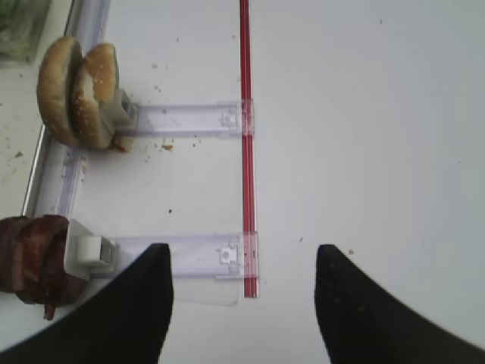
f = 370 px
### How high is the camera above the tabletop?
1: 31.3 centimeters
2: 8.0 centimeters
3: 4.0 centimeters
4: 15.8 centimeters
1: 31.3 centimeters

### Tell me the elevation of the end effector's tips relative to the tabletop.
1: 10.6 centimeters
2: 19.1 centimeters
2: 19.1 centimeters

